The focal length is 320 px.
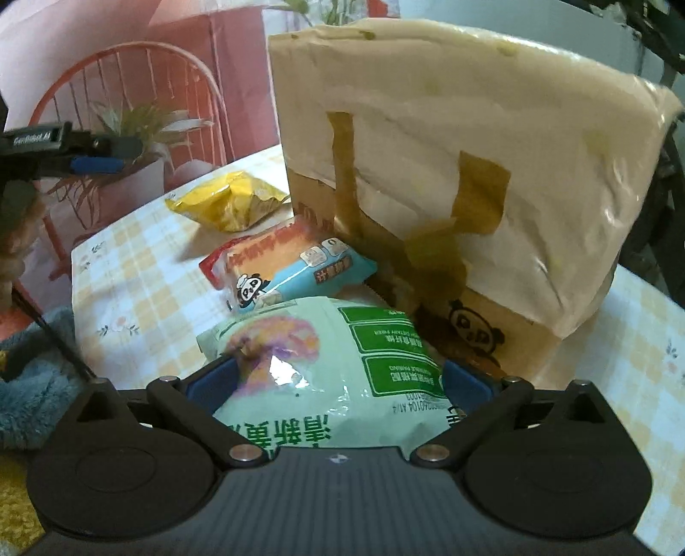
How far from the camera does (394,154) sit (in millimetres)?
178

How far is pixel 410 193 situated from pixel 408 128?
0.133 feet

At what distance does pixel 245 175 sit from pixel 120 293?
213 millimetres

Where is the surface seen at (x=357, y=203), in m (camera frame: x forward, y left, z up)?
(0.231, -0.013, 0.059)

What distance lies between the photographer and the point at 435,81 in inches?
4.97

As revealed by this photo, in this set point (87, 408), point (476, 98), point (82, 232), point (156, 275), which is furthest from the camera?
point (82, 232)

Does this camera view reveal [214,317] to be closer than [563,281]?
No

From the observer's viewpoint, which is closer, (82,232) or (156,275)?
(156,275)

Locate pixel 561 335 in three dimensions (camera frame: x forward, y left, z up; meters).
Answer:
(0.139, -0.118, -0.028)

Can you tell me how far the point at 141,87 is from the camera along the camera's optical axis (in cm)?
40.2

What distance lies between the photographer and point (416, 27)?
11.4cm

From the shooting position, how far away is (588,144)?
8.5 centimetres

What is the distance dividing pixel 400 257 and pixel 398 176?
59 millimetres

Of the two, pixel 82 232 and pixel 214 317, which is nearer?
pixel 214 317

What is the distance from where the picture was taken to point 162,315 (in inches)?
11.68

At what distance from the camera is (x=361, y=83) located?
16.5cm

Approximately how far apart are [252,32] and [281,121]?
1.332 ft

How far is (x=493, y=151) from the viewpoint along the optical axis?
0.124m

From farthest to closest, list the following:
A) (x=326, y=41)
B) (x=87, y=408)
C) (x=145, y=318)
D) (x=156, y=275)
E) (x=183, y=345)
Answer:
(x=156, y=275)
(x=145, y=318)
(x=183, y=345)
(x=326, y=41)
(x=87, y=408)

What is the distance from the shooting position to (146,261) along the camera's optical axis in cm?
36.9

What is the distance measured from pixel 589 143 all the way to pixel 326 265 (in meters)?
0.195

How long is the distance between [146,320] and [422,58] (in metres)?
0.335

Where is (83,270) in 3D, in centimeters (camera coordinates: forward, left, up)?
(37.7, 39.7, 2.0)
